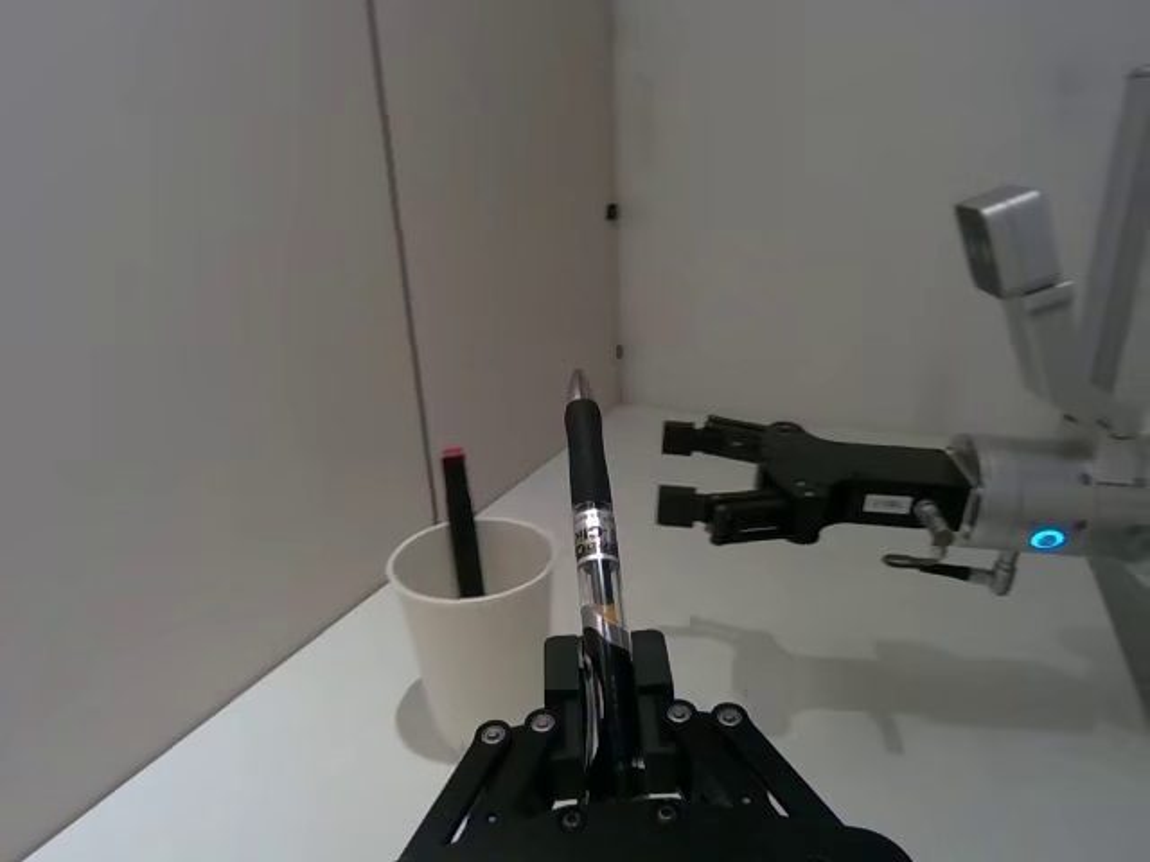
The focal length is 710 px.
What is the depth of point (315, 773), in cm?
38.2
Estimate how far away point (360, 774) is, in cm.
38.2
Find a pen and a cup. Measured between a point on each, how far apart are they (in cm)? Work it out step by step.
Pen: at (613, 735), depth ≈ 15.3 cm
Cup: at (477, 645), depth ≈ 34.3 cm
Offset in the image plane ≈ 7.0 cm
Depth offset = 34.3 - 15.3 = 19.0 cm
Straight-line distance = √(offset in the image plane² + depth offset²) = √(7.0² + 19.0²) = 20.2 cm
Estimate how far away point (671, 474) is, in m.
0.756
